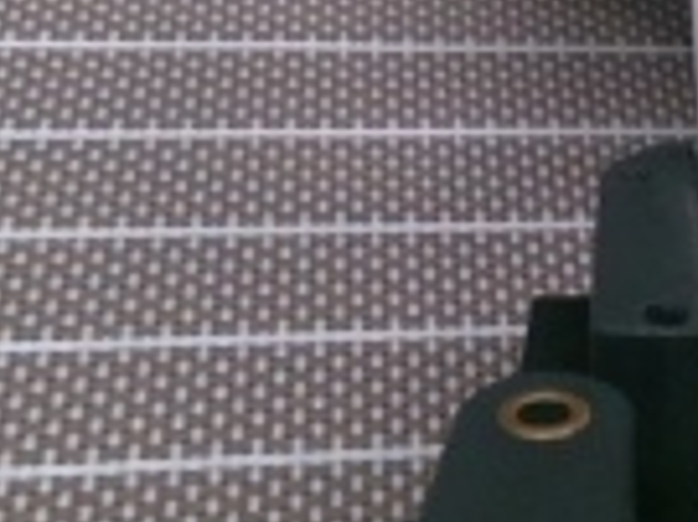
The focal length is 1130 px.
**Question:** Along the viewing direction, how far away is the mat located at (43, 69), in inches? Leave out the unit.
**Answer:** 5.5

**Question:** dist the mat located at (43, 69) to the spot at (400, 245), in inches? Leave out the unit.
**Answer:** 1.9

**Question:** What's the camera depth reading for the spot at (199, 209), in inches? Leave out the unit.
**Answer:** 5.1

**Question:** From the camera, how far is the spot at (100, 348), in inches? Leave out the unit.
**Answer:** 4.9

**Question:** Of the two, the spot at (385, 452) and the spot at (178, 23), which is closest to the camera?
**Answer:** spot at (385, 452)

**Question:** For this image, is the spot at (400, 493) less than 2 in away from the camera?
**Answer:** No.

**Question:** What's the range from the camera to the spot at (400, 245), in inches? Leave out the unit.
**Answer:** 5.0

**Question:** what depth is the spot at (64, 333) at
[inches] Leave out the unit.
**Answer:** 4.9

